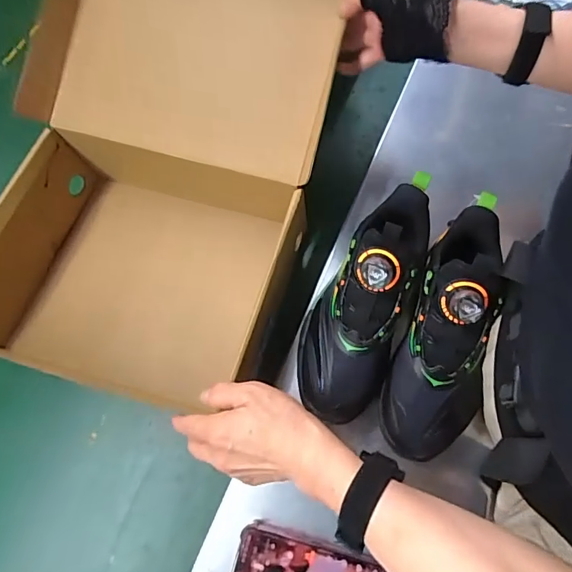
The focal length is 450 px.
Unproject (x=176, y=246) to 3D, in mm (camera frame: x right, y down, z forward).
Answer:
(-129, -53, 567)

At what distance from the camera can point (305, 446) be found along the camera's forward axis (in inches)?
13.99

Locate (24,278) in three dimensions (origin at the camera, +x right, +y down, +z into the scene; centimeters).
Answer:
(-29.3, -1.6, 56.0)

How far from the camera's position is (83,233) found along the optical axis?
60.8cm

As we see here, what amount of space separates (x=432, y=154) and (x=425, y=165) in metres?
0.017

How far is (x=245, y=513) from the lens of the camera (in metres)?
0.535

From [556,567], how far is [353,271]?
249 millimetres

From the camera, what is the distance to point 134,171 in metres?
0.577

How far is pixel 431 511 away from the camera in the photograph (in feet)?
1.008

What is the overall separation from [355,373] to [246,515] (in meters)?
0.219

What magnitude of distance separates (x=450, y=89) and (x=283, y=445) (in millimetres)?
475

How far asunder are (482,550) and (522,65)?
1.235ft

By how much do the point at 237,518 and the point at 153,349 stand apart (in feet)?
0.663

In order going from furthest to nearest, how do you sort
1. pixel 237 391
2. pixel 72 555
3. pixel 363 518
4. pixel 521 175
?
pixel 521 175 → pixel 72 555 → pixel 237 391 → pixel 363 518

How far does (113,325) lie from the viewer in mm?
546

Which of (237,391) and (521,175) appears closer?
(237,391)

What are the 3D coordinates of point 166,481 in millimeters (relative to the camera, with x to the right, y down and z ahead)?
(-118, 196, 525)

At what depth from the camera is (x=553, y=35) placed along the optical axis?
12.94 inches

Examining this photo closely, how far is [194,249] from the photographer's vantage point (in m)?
0.561

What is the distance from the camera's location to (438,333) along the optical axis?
0.401 metres

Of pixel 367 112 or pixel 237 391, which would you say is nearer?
pixel 237 391

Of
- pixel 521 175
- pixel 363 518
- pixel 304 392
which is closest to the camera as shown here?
pixel 363 518

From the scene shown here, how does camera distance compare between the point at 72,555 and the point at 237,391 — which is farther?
the point at 72,555
